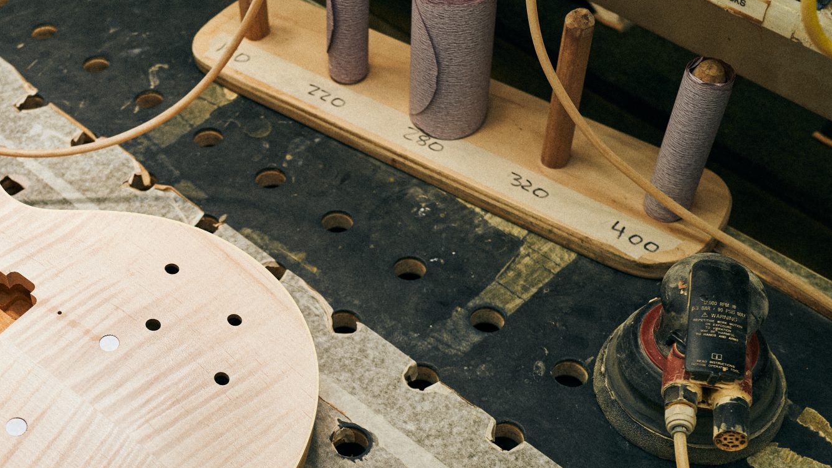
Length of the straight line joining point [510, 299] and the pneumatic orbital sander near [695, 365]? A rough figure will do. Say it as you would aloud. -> Twenty centimetres.
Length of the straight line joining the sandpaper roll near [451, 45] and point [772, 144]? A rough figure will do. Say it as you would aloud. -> Fifty-five centimetres.
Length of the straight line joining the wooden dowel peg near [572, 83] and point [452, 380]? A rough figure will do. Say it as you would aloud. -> Twenty-seven centimetres.
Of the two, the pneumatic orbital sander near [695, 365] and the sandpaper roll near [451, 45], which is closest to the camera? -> The pneumatic orbital sander.
